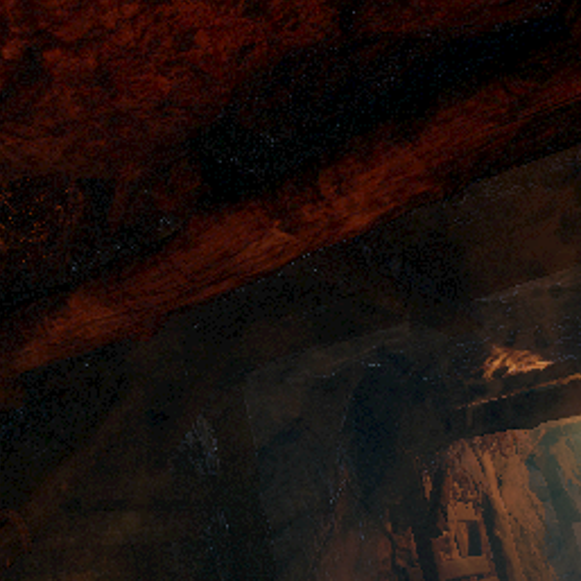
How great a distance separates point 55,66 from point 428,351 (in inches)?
239

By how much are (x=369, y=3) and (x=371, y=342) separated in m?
4.98

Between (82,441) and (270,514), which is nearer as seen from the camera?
(82,441)

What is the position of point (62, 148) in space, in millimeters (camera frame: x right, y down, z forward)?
(-1087, -672, 3299)

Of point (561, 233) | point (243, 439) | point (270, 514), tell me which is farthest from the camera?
point (270, 514)

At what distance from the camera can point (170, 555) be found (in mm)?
5629

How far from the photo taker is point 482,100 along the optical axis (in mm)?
2326

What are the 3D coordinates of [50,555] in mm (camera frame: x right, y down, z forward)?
(-1668, 1829, 4808)

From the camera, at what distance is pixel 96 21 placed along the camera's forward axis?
2.66 m

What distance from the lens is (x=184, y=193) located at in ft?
9.74

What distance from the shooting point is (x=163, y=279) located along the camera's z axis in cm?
303

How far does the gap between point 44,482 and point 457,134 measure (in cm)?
314

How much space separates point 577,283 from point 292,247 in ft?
15.0

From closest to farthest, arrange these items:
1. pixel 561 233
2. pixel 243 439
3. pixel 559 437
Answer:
pixel 561 233, pixel 243 439, pixel 559 437

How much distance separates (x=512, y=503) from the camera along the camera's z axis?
11.8m

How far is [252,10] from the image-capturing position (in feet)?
8.85

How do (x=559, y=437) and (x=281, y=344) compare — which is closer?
(x=281, y=344)

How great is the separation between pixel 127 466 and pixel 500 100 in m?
4.17

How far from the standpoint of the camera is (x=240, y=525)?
19.3 ft

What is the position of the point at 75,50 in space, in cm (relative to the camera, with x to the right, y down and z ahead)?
(-86, -95, 278)

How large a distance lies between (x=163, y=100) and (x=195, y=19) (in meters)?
0.51

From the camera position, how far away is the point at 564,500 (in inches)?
547

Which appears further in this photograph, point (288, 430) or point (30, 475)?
point (288, 430)
